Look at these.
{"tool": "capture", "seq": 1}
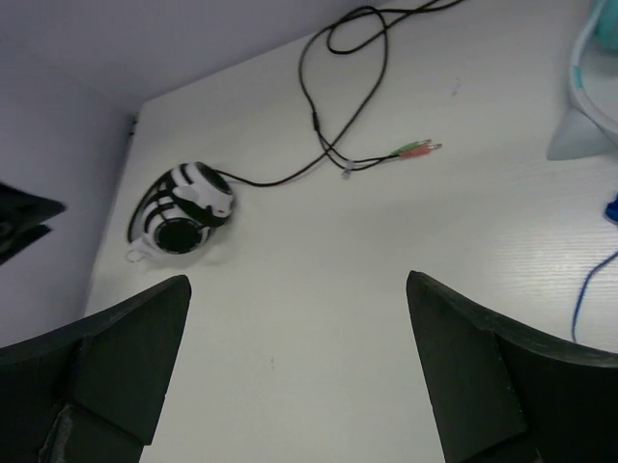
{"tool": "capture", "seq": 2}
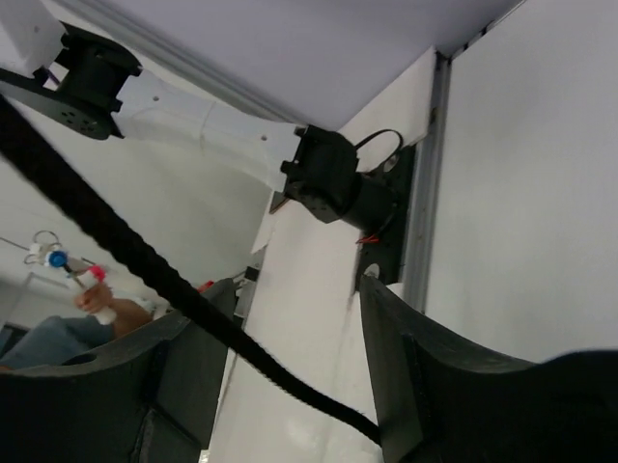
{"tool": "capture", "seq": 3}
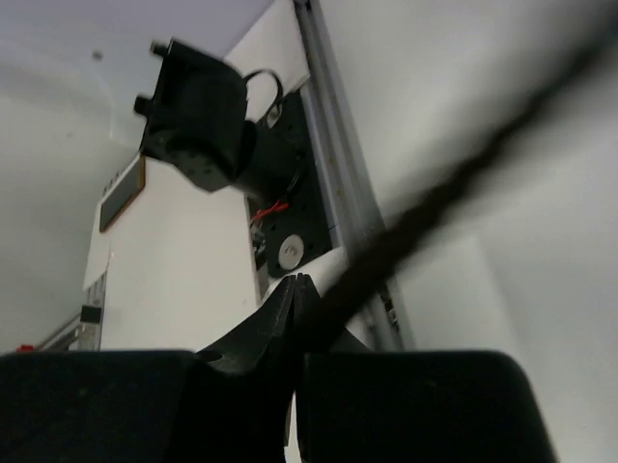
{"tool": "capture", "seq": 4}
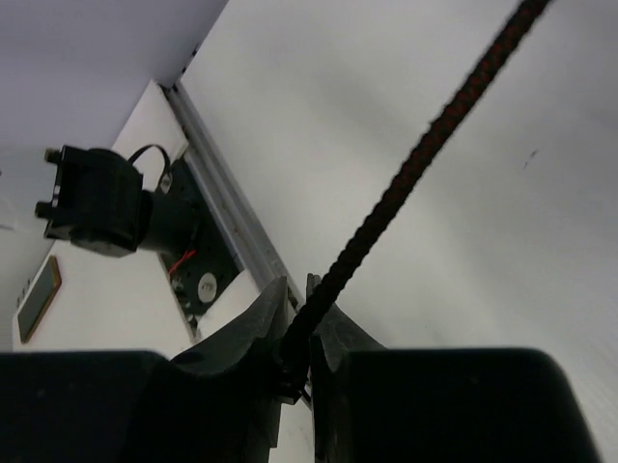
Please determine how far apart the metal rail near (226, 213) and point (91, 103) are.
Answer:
The distance is about 0.332 meters.
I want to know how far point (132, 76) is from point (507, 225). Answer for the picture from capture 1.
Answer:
Somewhere around 0.728 meters.
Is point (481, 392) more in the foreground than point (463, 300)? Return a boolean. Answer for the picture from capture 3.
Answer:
True
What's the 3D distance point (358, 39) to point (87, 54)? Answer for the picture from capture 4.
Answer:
Around 0.398 meters.
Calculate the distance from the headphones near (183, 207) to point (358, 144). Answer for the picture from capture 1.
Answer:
About 0.243 meters.
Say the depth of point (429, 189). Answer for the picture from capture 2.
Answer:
0.442 meters.
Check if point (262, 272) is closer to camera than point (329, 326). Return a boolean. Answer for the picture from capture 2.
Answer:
False
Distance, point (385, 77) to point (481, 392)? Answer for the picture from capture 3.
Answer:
0.332 meters or so.
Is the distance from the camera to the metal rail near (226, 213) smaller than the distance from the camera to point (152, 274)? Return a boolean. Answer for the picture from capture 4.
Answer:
True
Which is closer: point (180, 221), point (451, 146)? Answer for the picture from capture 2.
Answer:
That would be point (451, 146).
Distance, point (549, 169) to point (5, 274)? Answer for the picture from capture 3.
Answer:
Estimated: 1.320 meters.
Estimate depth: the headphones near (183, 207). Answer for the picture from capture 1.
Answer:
Roughly 0.501 meters.
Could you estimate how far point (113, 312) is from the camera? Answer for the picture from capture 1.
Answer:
That's 0.104 meters.
